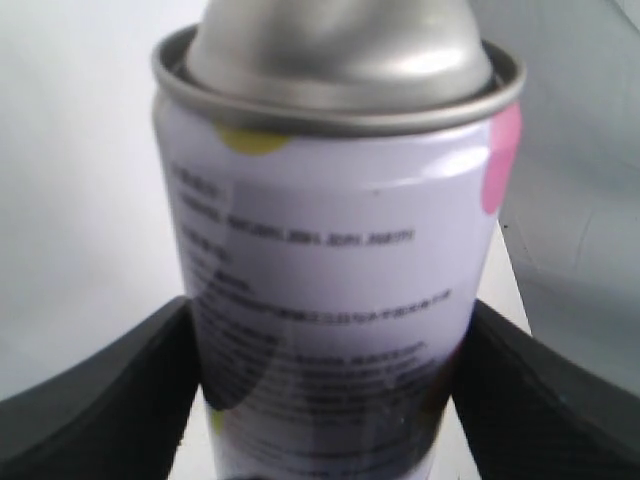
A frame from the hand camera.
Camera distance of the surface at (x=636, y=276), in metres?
0.758 m
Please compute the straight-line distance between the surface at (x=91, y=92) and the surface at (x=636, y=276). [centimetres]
81.7 cm
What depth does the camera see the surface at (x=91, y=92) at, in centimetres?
18.8 cm
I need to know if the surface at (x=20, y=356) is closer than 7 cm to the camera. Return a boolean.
False
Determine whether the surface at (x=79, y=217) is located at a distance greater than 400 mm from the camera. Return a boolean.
False
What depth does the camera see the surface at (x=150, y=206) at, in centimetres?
20.2 cm
